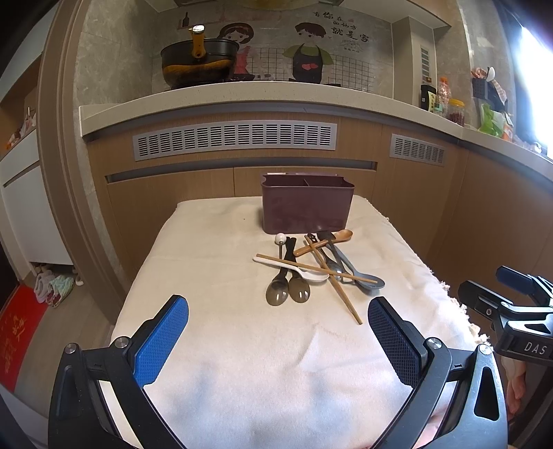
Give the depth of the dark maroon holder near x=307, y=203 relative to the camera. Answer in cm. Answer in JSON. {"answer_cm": 40.6}
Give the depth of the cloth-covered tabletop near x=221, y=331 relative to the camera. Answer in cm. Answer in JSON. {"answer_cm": 23.4}
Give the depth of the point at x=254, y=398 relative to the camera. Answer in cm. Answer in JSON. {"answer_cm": 16.0}
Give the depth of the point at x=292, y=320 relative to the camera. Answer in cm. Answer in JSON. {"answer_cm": 25.4}
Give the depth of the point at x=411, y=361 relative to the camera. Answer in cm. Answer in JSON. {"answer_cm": 5.8}
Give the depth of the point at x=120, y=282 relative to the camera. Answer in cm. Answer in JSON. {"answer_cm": 64.7}
